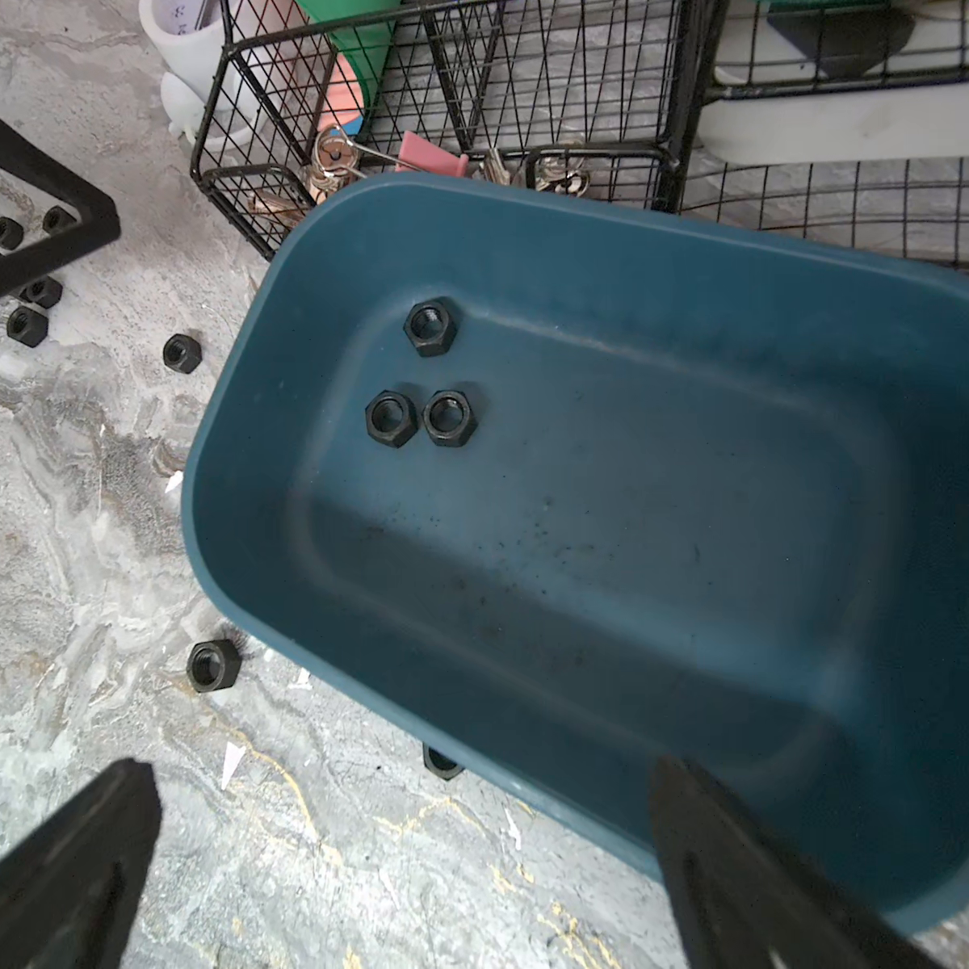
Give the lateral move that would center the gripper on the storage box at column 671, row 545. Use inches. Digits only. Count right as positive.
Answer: 3.9
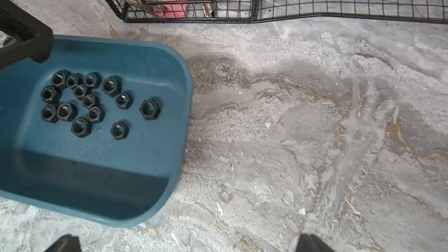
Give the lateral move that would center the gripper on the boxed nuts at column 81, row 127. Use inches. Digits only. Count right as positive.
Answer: -5.5
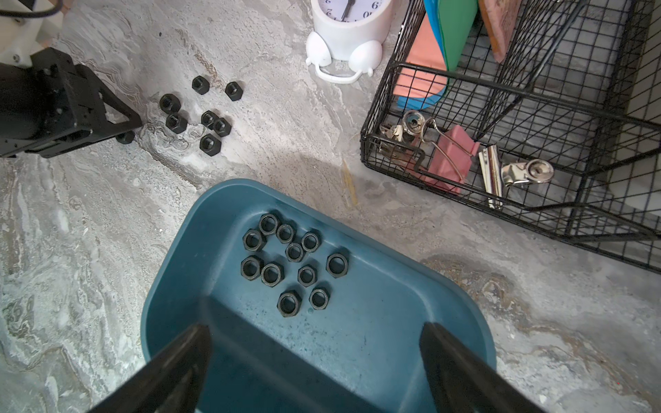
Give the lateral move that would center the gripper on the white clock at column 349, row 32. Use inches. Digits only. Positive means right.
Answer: 1.2
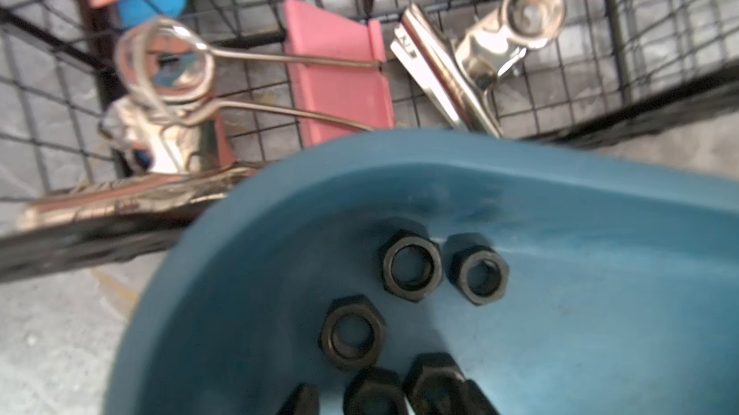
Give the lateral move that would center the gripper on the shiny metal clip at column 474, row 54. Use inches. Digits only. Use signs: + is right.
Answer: 1.1
